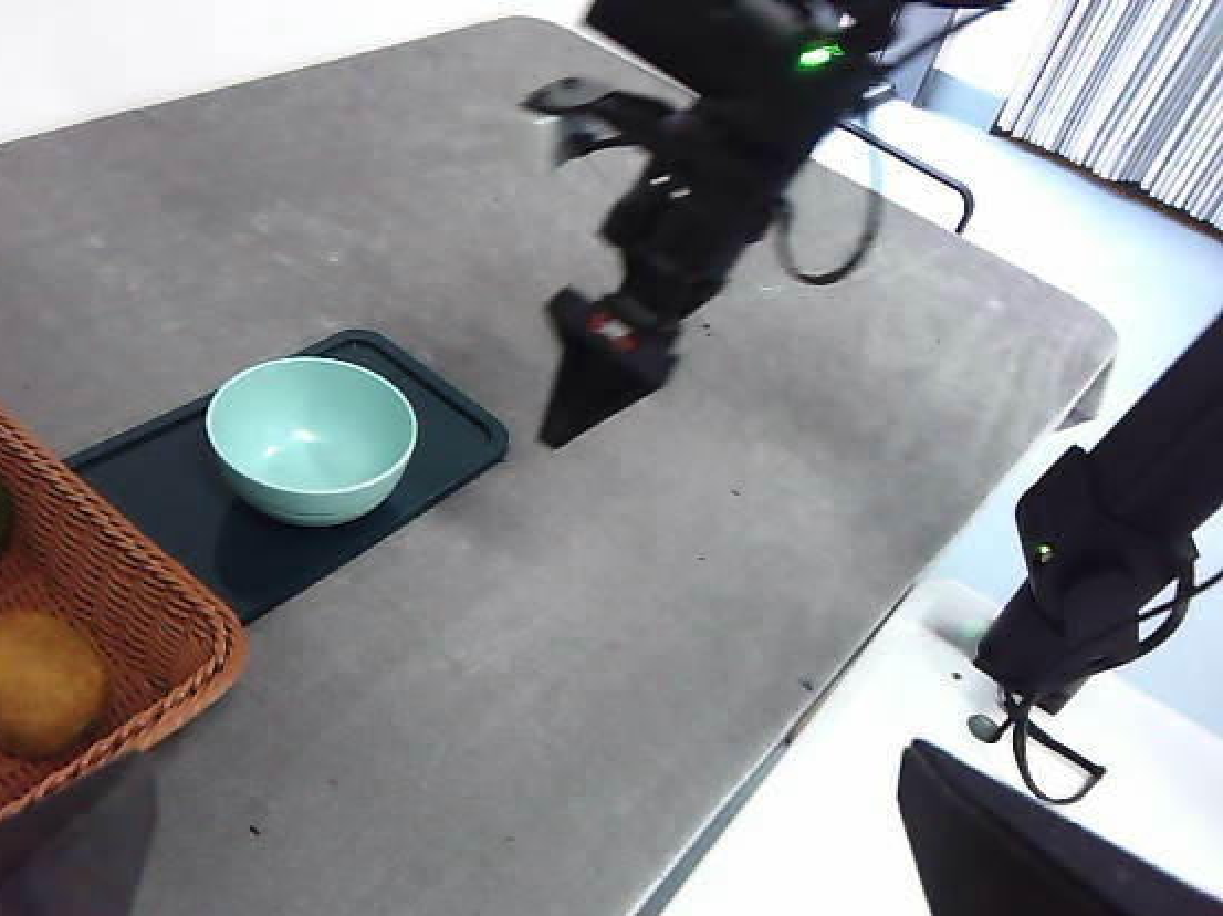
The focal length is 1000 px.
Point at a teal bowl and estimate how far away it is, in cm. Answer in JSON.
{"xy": [310, 436], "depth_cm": 64.5}
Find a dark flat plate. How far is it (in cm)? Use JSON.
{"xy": [436, 423], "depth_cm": 69.4}
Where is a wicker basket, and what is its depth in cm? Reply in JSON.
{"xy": [140, 580], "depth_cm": 49.7}
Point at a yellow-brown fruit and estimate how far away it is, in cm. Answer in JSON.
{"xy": [29, 682], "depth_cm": 45.0}
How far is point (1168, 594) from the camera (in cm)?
58.4
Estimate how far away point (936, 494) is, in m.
0.742
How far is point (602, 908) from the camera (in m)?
0.481
